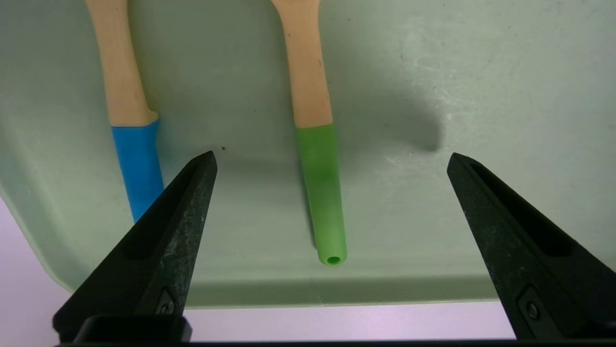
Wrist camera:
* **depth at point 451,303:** 18.8 cm
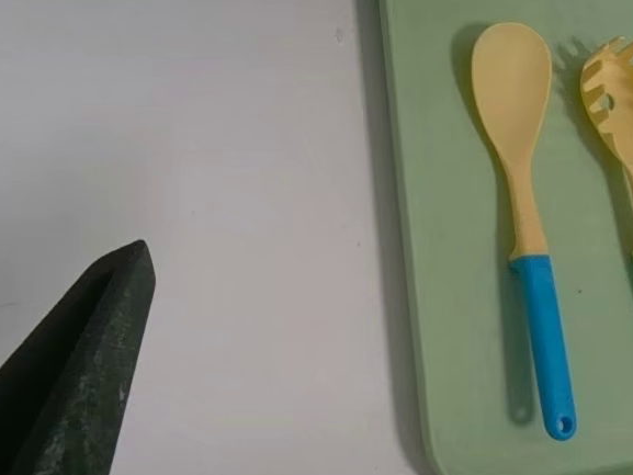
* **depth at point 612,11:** 34.8 cm
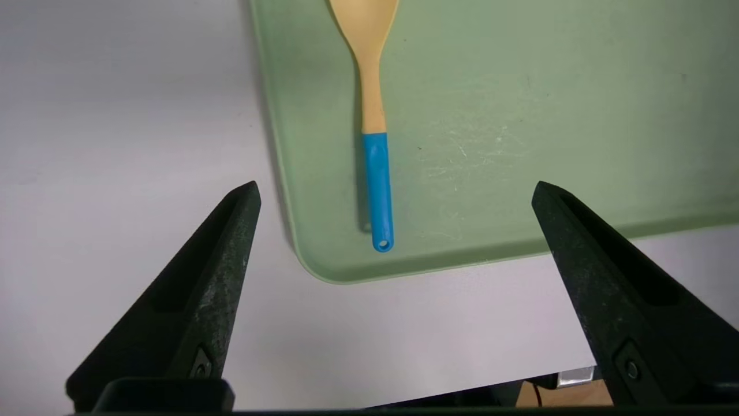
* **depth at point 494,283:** 29.1 cm
